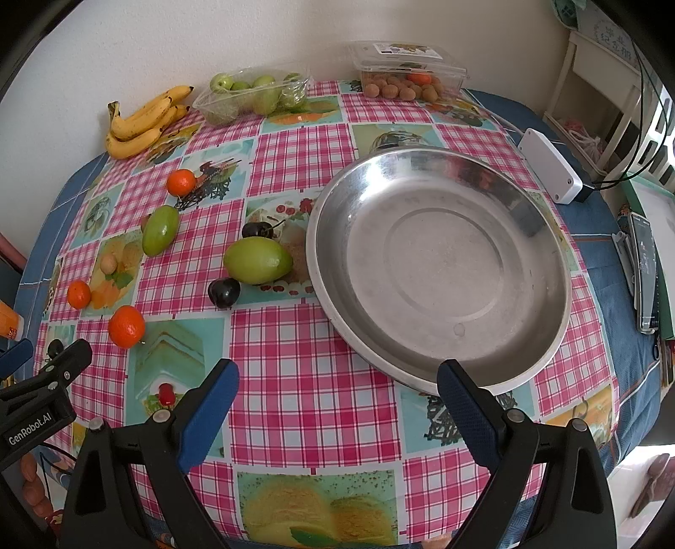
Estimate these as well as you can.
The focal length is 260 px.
From where the picture was taken, the round green fruit near (257, 261) is about 18 cm away.
Measured from the camera, the spot at (462, 378) is 9 cm away.
Of the spot at (503, 302) and the spot at (301, 91), the one farther from the camera is the spot at (301, 91).
The depth of the oval green fruit near (160, 230) is 21 cm.
The distance between the camera and the spot at (514, 259) comes out to 20 cm.
The distance from the camera to the empty steel plate near (438, 270) is 21 cm.
The image puts the spot at (368, 374) at a depth of 17 cm.
The range from the camera to the spot at (295, 205) is 24 cm.
